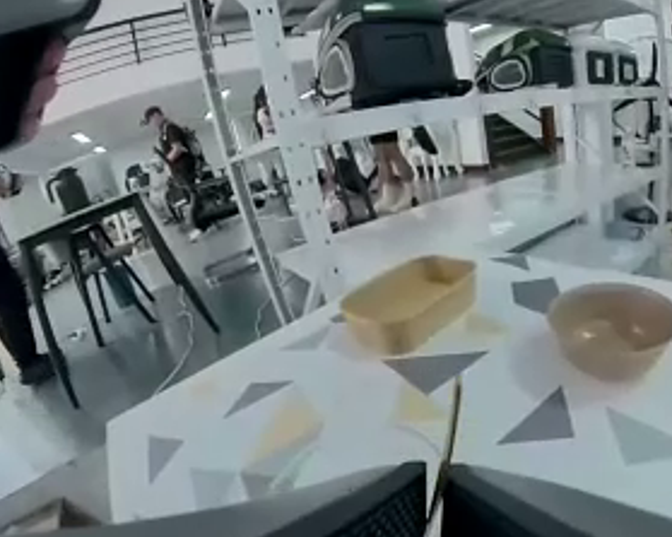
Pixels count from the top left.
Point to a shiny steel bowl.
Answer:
no shiny steel bowl visible
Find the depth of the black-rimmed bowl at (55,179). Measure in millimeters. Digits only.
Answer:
no black-rimmed bowl visible
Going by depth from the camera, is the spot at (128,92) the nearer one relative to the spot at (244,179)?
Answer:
no
